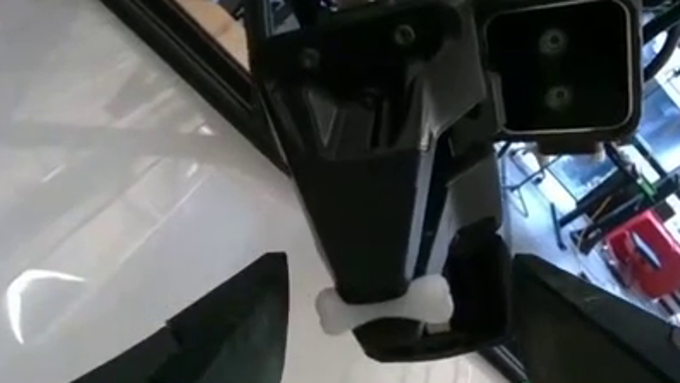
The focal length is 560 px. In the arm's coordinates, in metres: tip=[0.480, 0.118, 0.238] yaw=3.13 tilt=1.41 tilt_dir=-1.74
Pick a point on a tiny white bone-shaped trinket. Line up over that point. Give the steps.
Tiny white bone-shaped trinket: at (395, 308)
Going straight down, the gripper lands at: (415, 285)
Offset right in the picture ~ -0.004 m
Offset up in the picture ~ -0.007 m
Picture right, in the arm's axes = (cos(yaw), sin(yaw)) = (cos(3.13), sin(3.13)) = (-1.000, 0.012)
Picture up, in the arm's axes = (-sin(yaw), cos(yaw)) = (-0.012, -1.000)
Move = offset right * picture right + offset up * picture up = -0.004 * (-1.000, 0.012) + (-0.007) * (-0.012, -1.000) = (0.004, 0.007) m
Target = tip + move = (0.480, 0.118) + (0.004, 0.007) = (0.484, 0.125) m
Length of the move = sqrt(0.004**2 + 0.007**2) = 0.008 m
Lined up already (within 0.02 m)? 0.008 < 0.02, so yes
